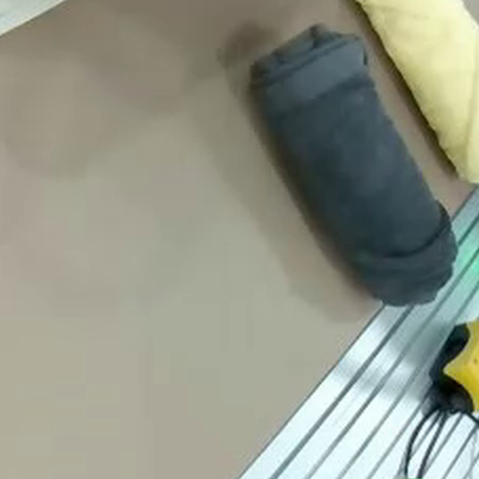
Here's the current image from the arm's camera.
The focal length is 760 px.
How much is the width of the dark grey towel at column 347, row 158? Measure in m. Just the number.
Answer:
0.079
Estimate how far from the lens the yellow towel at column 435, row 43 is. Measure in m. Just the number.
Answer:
0.576
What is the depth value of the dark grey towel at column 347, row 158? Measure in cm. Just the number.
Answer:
49.0
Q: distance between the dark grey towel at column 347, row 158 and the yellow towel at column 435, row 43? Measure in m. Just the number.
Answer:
0.179
